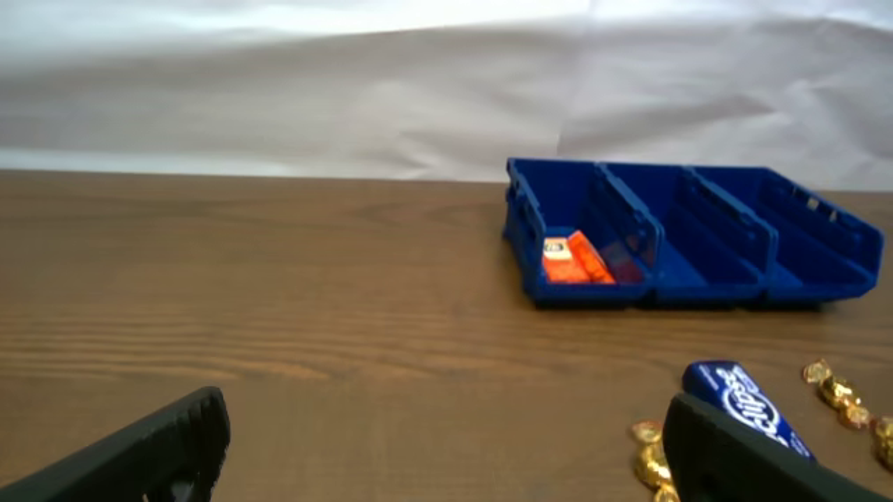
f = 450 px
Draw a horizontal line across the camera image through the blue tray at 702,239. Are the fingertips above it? No.
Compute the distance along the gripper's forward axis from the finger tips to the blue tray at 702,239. Around 0.352m to go.
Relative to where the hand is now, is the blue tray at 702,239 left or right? Going by the photo, right.
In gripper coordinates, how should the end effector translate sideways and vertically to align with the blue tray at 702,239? The gripper should go 0.242m to the right and 0.115m down.
